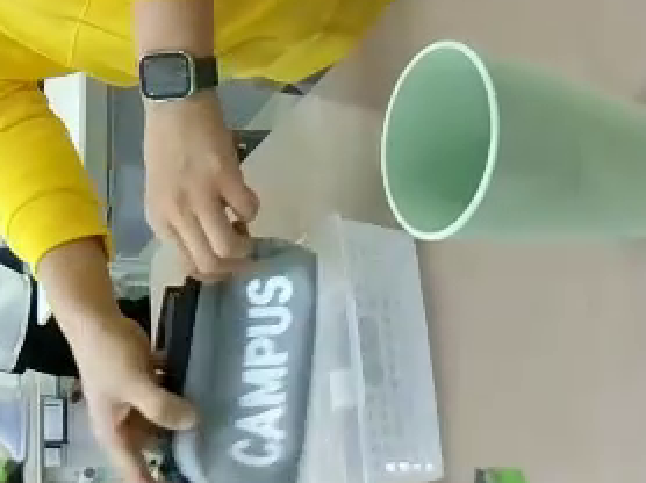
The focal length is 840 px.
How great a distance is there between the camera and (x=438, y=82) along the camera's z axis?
15.28 inches

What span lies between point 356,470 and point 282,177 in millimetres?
395

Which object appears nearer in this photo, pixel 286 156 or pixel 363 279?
pixel 363 279

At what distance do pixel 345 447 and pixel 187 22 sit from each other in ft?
1.06

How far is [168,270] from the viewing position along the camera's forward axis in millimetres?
1227

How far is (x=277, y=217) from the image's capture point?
0.89 meters

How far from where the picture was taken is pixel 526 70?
36.0 cm

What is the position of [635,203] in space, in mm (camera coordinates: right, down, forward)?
(152, -18, 390)

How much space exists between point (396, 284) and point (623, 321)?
20.8 cm

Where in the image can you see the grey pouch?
(266,372)

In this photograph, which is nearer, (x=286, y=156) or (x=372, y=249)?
(x=372, y=249)

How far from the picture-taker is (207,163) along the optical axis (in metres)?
0.60

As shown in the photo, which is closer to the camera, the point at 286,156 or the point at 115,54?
the point at 115,54

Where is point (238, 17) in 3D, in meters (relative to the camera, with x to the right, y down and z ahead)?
(-0.072, -0.198, 0.726)

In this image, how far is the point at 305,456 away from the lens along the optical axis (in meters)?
0.60

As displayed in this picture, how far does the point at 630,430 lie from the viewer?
44.9 cm

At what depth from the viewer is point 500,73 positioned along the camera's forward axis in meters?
0.34

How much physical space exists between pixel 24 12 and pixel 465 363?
474 millimetres
